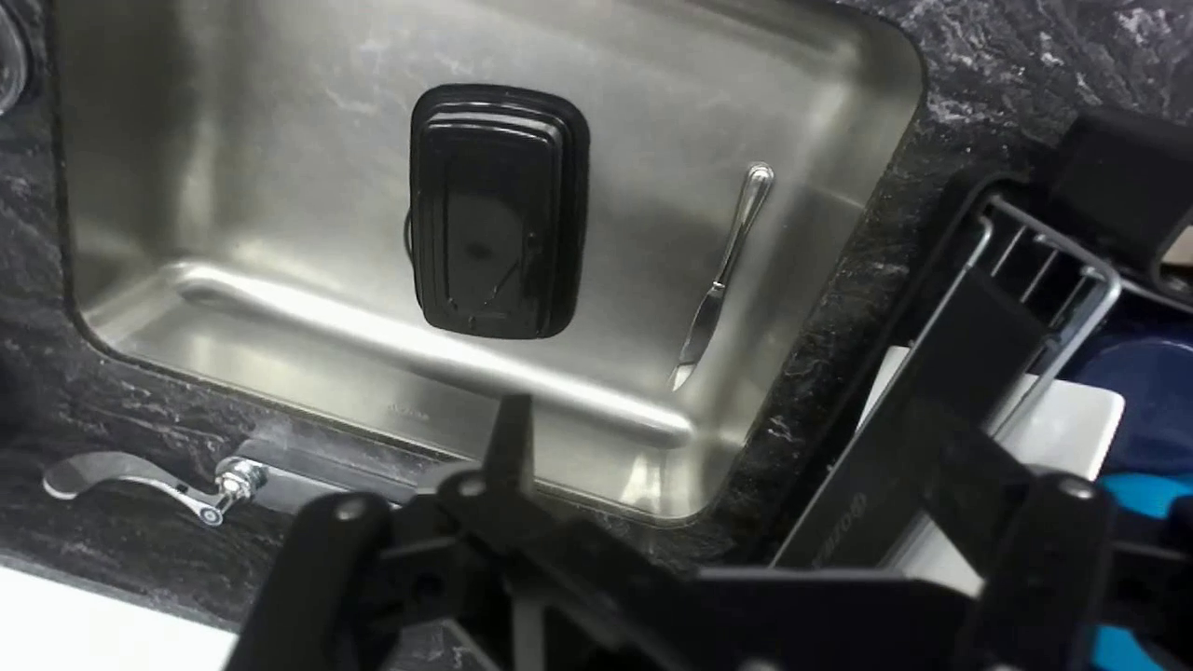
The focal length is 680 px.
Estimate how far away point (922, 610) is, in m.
0.09
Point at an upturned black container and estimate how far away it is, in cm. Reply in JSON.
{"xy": [495, 214], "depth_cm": 57.4}
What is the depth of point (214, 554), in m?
0.67
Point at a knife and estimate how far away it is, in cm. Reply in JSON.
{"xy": [722, 279], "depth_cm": 60.4}
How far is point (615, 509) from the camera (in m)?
0.58
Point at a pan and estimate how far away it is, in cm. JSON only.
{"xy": [1152, 489], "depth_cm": 29.2}
